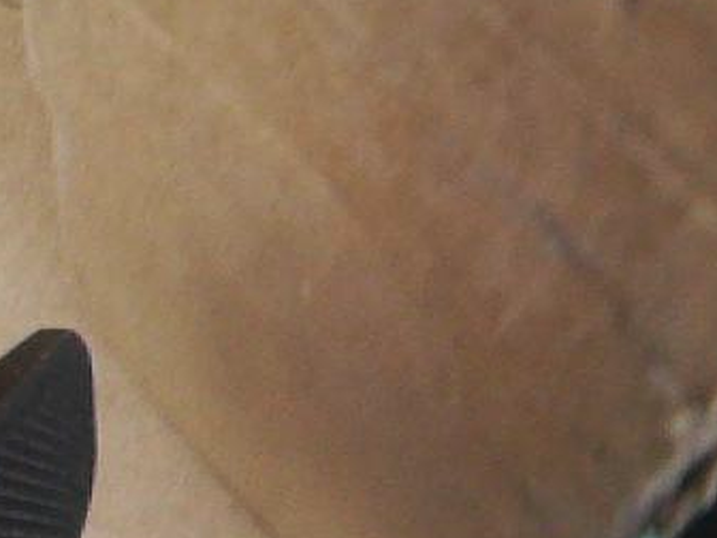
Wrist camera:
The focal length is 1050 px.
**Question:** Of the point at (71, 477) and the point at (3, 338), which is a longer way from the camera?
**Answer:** The point at (3, 338) is the more distant one.

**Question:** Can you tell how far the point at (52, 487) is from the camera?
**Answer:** Depth: 4.4 inches.

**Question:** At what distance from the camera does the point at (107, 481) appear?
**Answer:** Depth: 9.7 inches.

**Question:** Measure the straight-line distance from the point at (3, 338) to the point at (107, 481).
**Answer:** Just about 1.6 inches.

